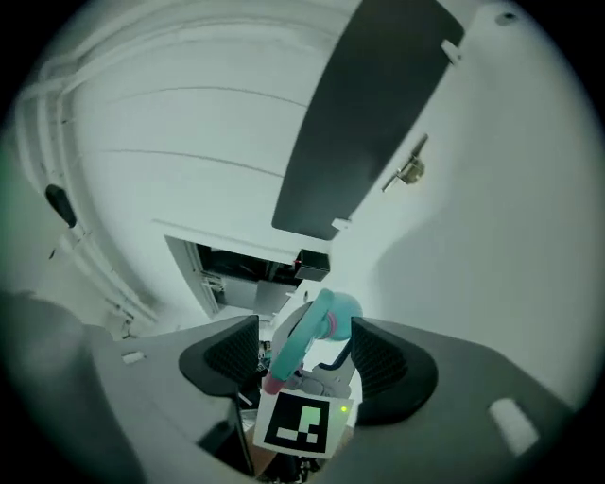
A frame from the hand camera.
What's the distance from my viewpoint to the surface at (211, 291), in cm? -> That's 163.6 centimetres.
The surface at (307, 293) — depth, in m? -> Roughly 0.680 metres from the viewpoint.
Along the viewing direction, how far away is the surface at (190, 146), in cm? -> 45.3 centimetres or so.
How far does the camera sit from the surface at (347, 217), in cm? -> I'd estimate 44.6 centimetres.
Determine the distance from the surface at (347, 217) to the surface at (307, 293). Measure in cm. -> It's about 42.3 centimetres.
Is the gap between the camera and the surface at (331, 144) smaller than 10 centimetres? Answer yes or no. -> no
